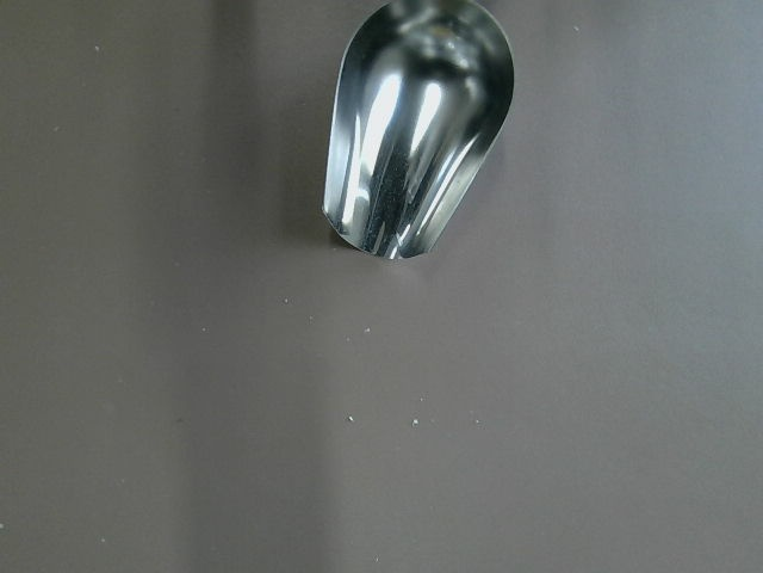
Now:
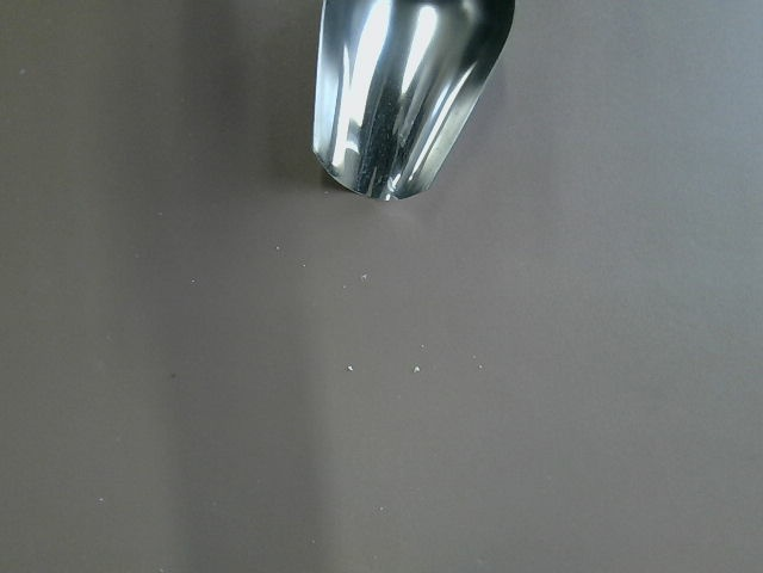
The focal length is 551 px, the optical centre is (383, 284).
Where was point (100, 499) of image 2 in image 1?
[100, 541]
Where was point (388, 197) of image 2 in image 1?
[392, 256]
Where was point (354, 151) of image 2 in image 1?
[362, 211]
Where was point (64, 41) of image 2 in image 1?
[97, 103]
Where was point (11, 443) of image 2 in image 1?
[17, 482]
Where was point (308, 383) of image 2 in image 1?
[309, 432]
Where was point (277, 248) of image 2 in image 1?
[285, 301]
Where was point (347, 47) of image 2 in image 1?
[359, 117]
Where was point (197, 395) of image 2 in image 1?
[201, 441]
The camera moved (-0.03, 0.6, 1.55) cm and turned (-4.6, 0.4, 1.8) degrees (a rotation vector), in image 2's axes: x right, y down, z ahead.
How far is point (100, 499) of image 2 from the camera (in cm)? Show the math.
Same point in image 1: (100, 541)
Lens distortion: small
With the camera's turn undone = (100, 541) rotated by (4.6, -0.4, -1.8) degrees = (112, 498)
Disparity in x = 112 - 100 = 12 px
Pixels from centre = 112 - 383 = -271 px
Depth = (focal length * move right - pixels from centre * move ahead) / disparity = (551 * (-0.03) - (-271) * 1.55) / 12 = (-16.53 - (-420.05)) / 12 = 403.52 / 12 = 33.6 cm
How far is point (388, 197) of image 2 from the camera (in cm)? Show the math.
Same point in image 1: (392, 256)
Lens distortion: small
With the camera's turn undone = (392, 256) rotated by (4.6, -0.4, -1.8) degrees = (387, 211)
Disparity in y = 211 - 197 = 14 px
Pixels from centre = 211 - 284 = -73 px
Depth = (focal length * move down - pixels from centre * move ahead) / disparity = (551 * 0.6 - (-73) * 1.55) / 14 = (330.6 - (-113.15)) / 14 = 443.75 / 14 = 31.7 cm
